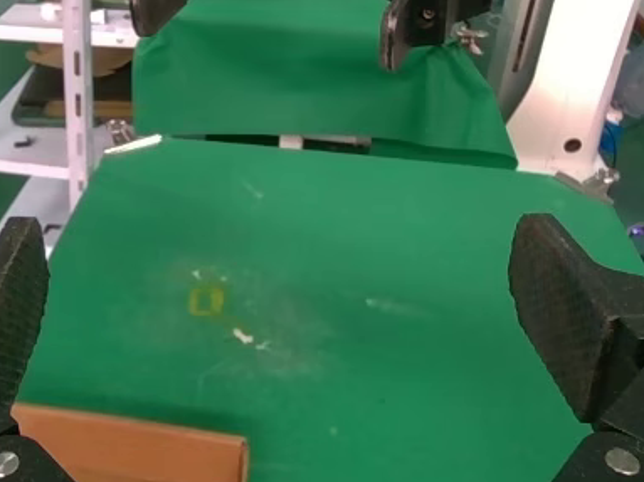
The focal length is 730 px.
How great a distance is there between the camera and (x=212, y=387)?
59.0 cm

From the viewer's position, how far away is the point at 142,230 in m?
0.736

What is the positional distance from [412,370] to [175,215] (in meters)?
0.295

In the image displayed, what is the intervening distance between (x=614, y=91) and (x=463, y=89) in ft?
3.048

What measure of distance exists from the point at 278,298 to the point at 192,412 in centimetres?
15.1

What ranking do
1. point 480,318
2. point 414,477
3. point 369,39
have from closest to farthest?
point 414,477
point 480,318
point 369,39

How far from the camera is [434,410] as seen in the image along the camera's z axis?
60.3 centimetres

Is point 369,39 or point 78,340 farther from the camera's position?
point 369,39

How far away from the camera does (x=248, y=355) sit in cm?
62.1

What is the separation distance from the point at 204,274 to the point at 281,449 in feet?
0.672

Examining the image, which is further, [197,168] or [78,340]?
[197,168]

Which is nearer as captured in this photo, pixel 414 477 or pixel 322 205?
pixel 414 477

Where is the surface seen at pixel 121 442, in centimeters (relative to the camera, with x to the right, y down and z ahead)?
(-13.8, 13.8, 49.6)

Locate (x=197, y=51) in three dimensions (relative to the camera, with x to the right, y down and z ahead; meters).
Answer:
(-0.229, -0.347, 1.300)

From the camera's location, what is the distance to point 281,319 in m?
0.661

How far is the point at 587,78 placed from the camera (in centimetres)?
182.6

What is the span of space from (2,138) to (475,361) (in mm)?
1415

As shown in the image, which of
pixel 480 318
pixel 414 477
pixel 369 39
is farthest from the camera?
pixel 369 39

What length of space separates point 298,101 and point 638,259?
28.24 inches

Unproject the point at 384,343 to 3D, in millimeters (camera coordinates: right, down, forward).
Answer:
(51, 88, 656)

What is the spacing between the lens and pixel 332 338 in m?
0.652

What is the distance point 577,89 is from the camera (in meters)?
1.843

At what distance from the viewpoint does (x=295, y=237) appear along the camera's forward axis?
75.7cm
